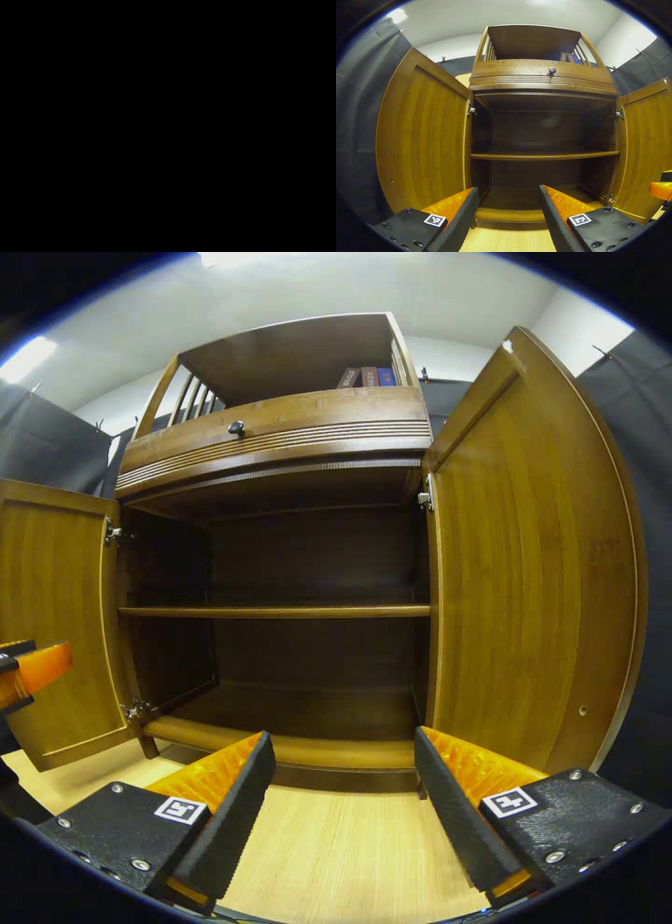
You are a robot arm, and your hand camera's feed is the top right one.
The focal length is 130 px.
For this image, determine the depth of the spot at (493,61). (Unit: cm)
The camera is 43.7cm from the spot at (493,61).
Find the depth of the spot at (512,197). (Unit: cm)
Depth: 57.1cm.
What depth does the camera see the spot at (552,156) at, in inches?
Depth: 13.4in.
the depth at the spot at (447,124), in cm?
Somewhere near 28.7cm.
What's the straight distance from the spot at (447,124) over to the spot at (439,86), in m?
Around 0.105m, point to point.
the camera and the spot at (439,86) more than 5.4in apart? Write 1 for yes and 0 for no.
1
